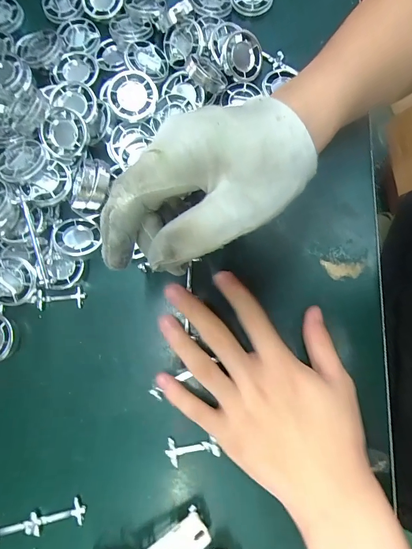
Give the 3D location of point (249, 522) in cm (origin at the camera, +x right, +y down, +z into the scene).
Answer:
(3.2, 18.5, 24.9)

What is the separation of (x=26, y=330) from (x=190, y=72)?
0.253 meters

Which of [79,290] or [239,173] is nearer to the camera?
[239,173]

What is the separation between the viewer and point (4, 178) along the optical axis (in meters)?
0.256

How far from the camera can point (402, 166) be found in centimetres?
63.0

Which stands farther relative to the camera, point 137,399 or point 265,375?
point 137,399

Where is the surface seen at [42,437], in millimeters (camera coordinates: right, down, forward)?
(-126, 126, 258)

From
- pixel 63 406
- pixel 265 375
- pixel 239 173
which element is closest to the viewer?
pixel 239 173

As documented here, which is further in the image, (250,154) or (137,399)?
(137,399)

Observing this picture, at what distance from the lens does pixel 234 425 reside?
226 millimetres

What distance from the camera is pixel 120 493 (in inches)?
9.86

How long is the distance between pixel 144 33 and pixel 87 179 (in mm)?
157

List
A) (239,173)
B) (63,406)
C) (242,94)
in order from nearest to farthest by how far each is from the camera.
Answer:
(239,173) < (63,406) < (242,94)

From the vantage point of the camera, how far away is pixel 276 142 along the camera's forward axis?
0.176m

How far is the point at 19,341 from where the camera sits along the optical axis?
27.1 centimetres

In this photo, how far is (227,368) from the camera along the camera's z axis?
23.4 cm

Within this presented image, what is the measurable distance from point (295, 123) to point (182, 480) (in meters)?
0.256

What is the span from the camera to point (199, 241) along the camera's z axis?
6.86 inches

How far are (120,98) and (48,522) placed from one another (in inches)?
12.89

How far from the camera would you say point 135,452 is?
25.3 centimetres

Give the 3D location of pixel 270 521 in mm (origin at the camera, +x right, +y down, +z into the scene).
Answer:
(48, 186, 251)

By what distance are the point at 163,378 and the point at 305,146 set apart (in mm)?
180

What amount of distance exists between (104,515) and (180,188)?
0.244 m
